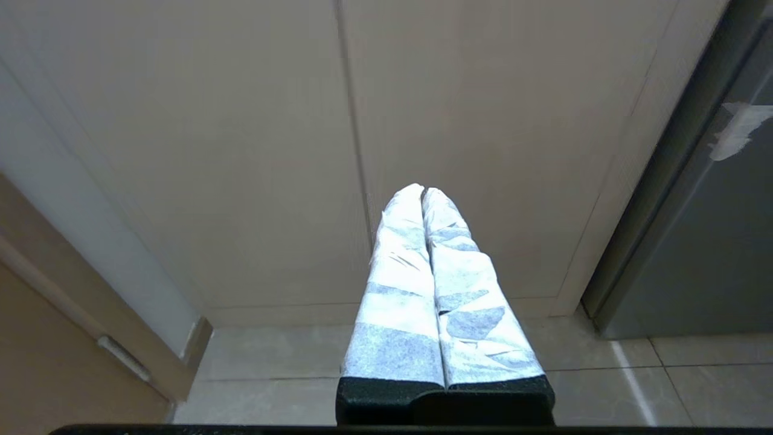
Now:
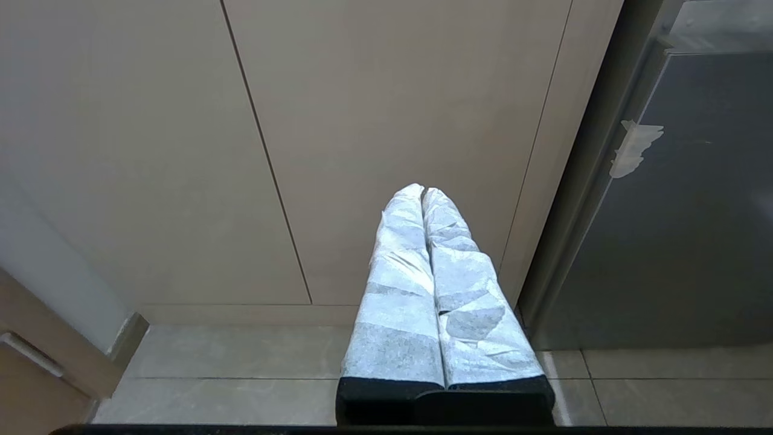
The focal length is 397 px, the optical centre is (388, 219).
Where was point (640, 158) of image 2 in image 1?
[746, 139]
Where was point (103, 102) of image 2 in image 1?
[207, 105]
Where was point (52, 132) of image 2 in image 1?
[153, 138]
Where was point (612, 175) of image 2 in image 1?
[713, 158]
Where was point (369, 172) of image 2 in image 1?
[458, 166]
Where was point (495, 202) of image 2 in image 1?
[578, 191]
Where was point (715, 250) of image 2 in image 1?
out of view
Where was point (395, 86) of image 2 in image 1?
[498, 78]
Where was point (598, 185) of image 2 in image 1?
[693, 169]
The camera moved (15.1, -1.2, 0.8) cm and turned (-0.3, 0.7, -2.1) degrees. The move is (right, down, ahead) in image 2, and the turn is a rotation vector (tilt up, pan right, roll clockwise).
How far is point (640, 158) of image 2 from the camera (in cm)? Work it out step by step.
In image 1: (746, 139)
Lens distortion: small
Without the rotation = (746, 139) rotated by (0.3, -0.7, 2.1) degrees = (740, 151)
Parallax in x = 740 - 640 = 100 px
Pixels from centre = 740 - 388 = 352 px
Depth = (focal length × move right - pixels from centre × move ahead) / parallax = (397 × 15.1 - 352 × 0.8) / 100 = (5994.7 - 281.6) / 100 = 5713.1 / 100 = 57.1 cm
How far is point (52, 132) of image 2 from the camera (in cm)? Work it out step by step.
In image 1: (153, 138)
Lens distortion: small
Without the rotation = (153, 138) rotated by (0.3, -0.7, 2.1) degrees = (149, 127)
Parallax in x = 149 - 52 = 97 px
Pixels from centre = 149 - 388 = -239 px
Depth = (focal length × move right - pixels from centre × move ahead) / parallax = (397 × 15.1 - (-239) × 0.8) / 97 = (5994.7 - (-191.2)) / 97 = 6185.9 / 97 = 63.8 cm
